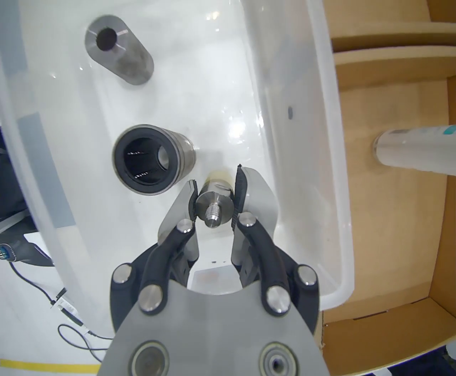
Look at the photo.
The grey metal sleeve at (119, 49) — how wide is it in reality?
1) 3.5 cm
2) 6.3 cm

1) 3.5 cm

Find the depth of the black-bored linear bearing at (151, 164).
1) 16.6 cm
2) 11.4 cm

1) 16.6 cm

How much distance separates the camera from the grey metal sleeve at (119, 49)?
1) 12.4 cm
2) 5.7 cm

1) 12.4 cm

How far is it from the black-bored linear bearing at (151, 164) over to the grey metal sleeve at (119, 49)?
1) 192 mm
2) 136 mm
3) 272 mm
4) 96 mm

4) 96 mm

